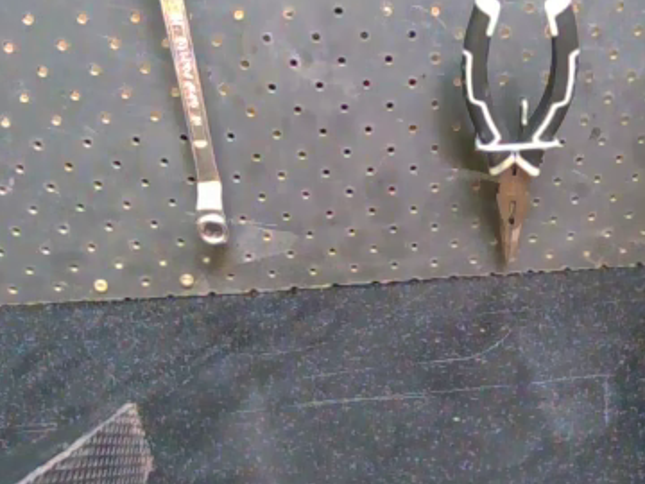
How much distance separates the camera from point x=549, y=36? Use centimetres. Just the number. 30.4
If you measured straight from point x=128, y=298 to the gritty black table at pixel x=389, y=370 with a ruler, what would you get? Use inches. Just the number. 6.9
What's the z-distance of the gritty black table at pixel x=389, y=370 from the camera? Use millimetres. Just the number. 315
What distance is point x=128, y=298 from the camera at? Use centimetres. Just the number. 38.8
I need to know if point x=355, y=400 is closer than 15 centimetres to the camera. No.
